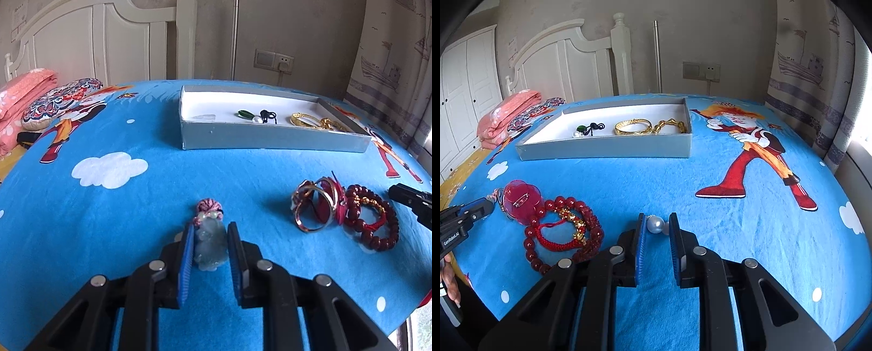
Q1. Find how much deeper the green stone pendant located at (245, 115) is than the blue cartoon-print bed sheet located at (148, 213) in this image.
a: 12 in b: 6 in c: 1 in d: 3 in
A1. b

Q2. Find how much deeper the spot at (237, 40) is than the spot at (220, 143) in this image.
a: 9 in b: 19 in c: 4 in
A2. b

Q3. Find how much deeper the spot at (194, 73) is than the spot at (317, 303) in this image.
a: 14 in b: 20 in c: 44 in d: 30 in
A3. d

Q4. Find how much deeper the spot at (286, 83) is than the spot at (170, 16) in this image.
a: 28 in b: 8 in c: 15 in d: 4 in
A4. b

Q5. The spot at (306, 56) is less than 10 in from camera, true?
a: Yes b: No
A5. b

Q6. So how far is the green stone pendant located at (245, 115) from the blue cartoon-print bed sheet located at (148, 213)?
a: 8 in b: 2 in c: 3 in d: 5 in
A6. a

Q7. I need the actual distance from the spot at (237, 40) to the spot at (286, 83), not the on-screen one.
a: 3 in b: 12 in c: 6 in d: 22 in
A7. b

